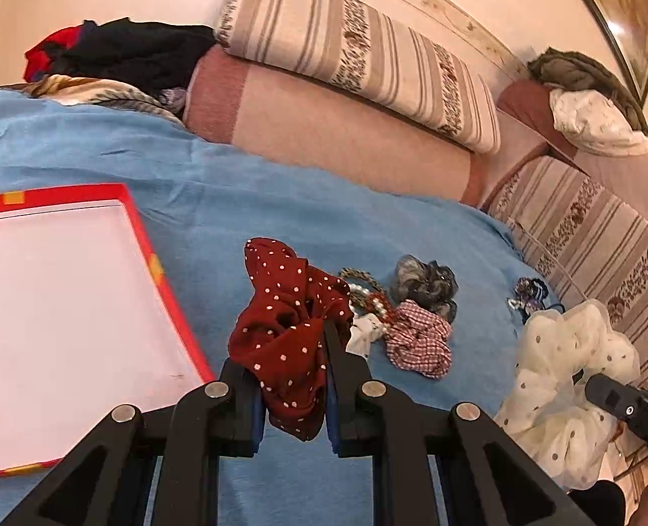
By my estimate, the checked scrunchie seen at (419, 341) is 0.300 meters from the camera.
The 3D distance between the red-rimmed tray seen at (143, 241) and the dark red polka-dot scrunchie seen at (288, 336) comes to 0.219 meters.
The camera sees the dark red polka-dot scrunchie seen at (288, 336) at a depth of 0.091 meters.
Of the two, the red-rimmed tray seen at (143, 241) and the grey scrunchie seen at (424, 283), the farther is the grey scrunchie.
The surface at (399, 160) lies at roughly 0.679 meters from the camera.
In camera coordinates, the surface at (55, 213) has a depth of 0.223 meters.
From the viewpoint of this photo, the surface at (509, 286) is 0.576 meters away.
